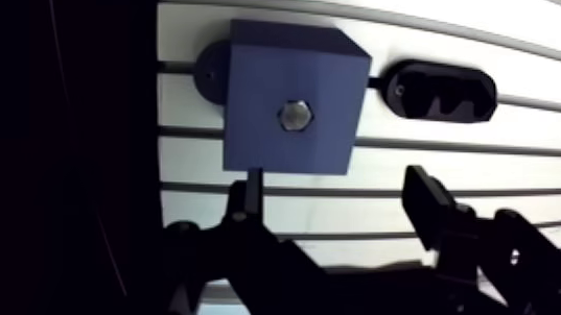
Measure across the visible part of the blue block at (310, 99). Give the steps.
Real size ≈ 7.4 cm
Edges: (227, 94), (362, 103)
Size in pixels = √((362 − 227)² + (103 − 94)²) = 135 px
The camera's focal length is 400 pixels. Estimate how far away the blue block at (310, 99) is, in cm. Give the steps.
Distance from the camera = focal length × real size / size in pixels = 400 × 7.4 / 135 = 21.9 cm
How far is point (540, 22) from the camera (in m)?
0.271
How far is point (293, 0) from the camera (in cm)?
26.2
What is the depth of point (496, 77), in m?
0.293
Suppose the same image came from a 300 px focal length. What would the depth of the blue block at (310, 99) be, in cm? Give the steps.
Distance from the camera = focal length × real size / size in pixels = 300 × 7.4 / 135 = 16.4 cm
